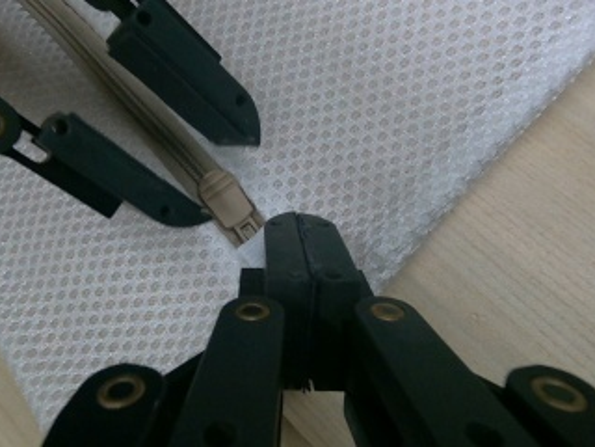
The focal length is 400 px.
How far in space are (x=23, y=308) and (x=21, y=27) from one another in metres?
0.098

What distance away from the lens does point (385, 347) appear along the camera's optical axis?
5.6 centimetres

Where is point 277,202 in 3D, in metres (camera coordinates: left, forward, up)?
(0.006, 0.109, 0.006)

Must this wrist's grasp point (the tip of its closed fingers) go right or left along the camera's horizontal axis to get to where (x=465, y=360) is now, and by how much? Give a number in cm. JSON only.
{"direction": "right", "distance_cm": 4.5}

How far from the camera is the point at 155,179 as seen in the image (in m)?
0.100

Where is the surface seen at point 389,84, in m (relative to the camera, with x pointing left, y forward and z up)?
(-0.027, 0.121, 0.041)

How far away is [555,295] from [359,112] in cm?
7.1

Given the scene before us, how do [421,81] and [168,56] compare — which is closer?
[168,56]

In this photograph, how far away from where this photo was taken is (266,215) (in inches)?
4.26

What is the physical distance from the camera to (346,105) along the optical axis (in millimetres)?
121

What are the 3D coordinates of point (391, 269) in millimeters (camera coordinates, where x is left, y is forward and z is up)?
(-24, 107, -12)

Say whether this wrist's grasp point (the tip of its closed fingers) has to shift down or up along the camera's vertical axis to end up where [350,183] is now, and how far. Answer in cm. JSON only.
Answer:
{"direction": "up", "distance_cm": 2.0}

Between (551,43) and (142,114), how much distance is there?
4.72 inches

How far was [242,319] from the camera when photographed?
0.060m

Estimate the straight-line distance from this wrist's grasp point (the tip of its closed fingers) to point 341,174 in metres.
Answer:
0.026

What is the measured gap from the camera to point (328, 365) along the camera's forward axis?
0.231ft

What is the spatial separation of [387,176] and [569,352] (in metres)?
0.063

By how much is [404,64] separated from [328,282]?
83 mm

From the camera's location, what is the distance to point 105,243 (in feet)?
0.386

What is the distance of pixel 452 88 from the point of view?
11.9 cm

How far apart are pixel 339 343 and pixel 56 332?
8.4 centimetres

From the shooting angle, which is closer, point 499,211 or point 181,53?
point 181,53

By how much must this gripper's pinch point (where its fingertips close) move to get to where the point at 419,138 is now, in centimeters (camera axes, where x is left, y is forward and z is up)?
(-3.5, 0.4, 3.2)

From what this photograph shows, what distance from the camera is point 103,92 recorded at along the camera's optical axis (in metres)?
0.126

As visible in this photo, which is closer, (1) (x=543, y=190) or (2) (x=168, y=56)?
(2) (x=168, y=56)
